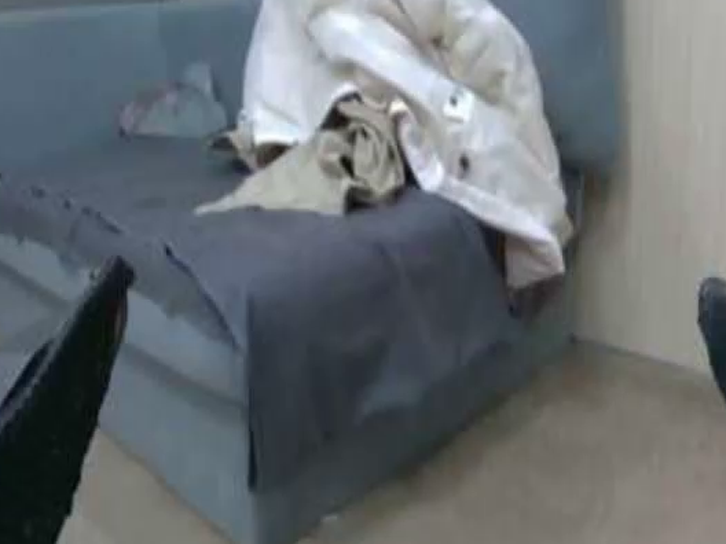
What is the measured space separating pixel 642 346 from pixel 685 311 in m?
0.09

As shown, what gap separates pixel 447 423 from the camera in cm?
100.7

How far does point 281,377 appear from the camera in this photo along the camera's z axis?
72.8 centimetres

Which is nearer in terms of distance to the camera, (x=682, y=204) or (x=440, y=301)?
(x=440, y=301)

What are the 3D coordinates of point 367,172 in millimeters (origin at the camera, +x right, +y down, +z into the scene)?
(6, -105, 966)

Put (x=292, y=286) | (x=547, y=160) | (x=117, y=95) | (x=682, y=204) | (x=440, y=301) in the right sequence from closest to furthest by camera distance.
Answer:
(x=292, y=286) → (x=440, y=301) → (x=547, y=160) → (x=682, y=204) → (x=117, y=95)

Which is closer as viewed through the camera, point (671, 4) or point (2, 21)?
point (671, 4)

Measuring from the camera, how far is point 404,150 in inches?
38.81

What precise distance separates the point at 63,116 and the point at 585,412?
1353 mm

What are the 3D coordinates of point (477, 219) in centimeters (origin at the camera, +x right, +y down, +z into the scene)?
(15.9, -5.4, 93.8)

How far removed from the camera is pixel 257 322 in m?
0.71

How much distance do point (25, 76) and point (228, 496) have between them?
46.80 inches

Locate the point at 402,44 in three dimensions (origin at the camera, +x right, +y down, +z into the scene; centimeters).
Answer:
(5.9, -25.9, 103.9)

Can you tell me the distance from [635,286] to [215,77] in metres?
1.07

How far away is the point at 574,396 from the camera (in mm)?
1092

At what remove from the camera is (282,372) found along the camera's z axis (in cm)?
73.0

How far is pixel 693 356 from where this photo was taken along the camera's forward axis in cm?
112.1

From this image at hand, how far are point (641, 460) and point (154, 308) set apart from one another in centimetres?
67.4

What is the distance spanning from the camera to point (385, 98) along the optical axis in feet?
3.31

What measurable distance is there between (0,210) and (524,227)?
0.95 meters

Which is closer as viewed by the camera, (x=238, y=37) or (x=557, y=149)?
(x=557, y=149)

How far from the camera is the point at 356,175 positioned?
97.2cm

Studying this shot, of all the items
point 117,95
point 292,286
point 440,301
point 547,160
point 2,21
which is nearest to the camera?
point 292,286
